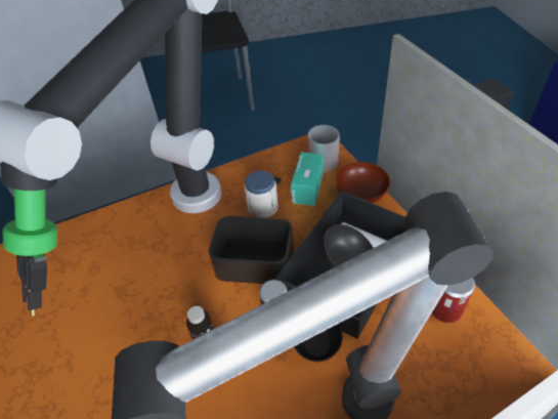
[request] Tell me how far it is between the point at (x=267, y=215) and the mug seen at (x=327, y=149).
[reply] 24.2 centimetres
[request] Give the depth of the mug seen at (x=327, y=149) relative to the camera.
[reply] 122.6 centimetres
[request] What's the distance between the bowl seen at (x=363, y=180) and the box seen at (x=307, y=178)?
[reply] 17.7 centimetres
[request] Which lies at the greater depth: the box seen at (x=307, y=178) or the point at (x=38, y=223)?
[reply] the box seen at (x=307, y=178)
[request] How much distance separates the camera from the point at (x=2, y=196)?
[reply] 252.9 centimetres
[request] Depth reading at the bowl seen at (x=363, y=180)?
[reply] 124.8 centimetres
[request] What's the z-distance of the jar seen at (x=261, y=194) from the camera?
[reply] 111.9 centimetres
[request] I need the actual distance from the point at (x=38, y=223) to the jar seen at (x=261, y=194), not the on-screen one.
[reply] 47.6 centimetres
